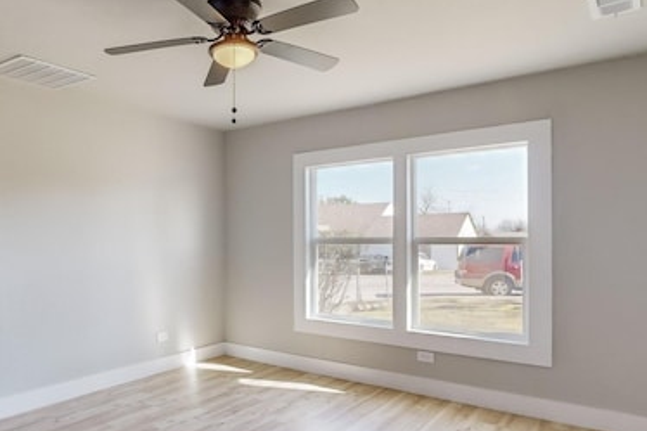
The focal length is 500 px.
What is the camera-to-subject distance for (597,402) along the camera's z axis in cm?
390

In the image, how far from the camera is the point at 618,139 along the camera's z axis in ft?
12.9

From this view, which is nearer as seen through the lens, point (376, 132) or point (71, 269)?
point (71, 269)

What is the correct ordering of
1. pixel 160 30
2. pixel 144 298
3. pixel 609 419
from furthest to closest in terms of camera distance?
pixel 144 298 > pixel 609 419 > pixel 160 30

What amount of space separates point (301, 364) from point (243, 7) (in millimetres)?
3654

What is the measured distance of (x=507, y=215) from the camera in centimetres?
436

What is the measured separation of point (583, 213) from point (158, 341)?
3.79m

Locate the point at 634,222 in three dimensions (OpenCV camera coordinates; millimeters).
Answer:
(2064, 61, 3861)

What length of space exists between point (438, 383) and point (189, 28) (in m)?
3.45

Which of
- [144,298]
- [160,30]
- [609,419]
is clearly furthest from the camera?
[144,298]

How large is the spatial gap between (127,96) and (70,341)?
2196 mm

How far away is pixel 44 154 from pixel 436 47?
10.0ft

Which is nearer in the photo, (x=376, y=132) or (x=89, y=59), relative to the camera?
(x=89, y=59)

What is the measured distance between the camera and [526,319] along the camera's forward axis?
4193 millimetres

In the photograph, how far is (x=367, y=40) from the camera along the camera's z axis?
3.33 m

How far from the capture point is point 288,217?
5.33 meters

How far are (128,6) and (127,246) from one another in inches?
98.5

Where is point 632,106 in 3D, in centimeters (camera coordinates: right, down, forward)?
(205, -73, 390)

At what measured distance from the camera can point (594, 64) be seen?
13.2 ft

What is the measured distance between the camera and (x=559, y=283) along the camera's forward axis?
406cm

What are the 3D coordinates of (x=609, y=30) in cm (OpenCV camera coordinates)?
(167, -110, 343)

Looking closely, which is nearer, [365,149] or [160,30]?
[160,30]

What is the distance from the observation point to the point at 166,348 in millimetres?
4877
